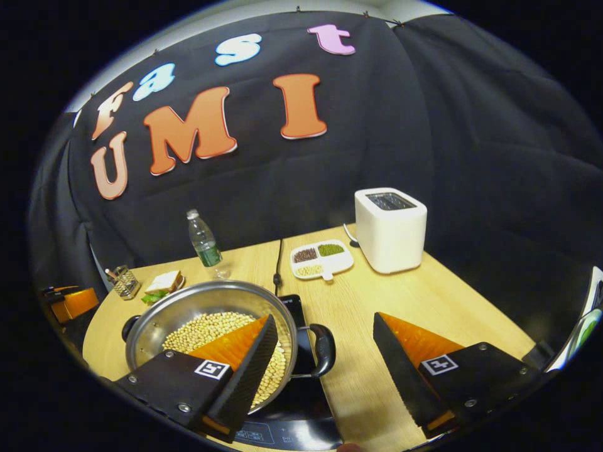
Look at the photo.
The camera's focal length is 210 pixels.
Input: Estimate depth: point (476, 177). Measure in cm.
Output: 50.8 cm
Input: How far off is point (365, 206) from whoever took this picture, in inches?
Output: 15.6 in
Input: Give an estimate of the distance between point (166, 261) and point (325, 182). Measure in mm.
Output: 782 mm
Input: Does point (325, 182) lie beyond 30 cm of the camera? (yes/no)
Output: yes
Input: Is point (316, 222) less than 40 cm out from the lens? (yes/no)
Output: no
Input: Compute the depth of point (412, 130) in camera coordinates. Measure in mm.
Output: 620 mm
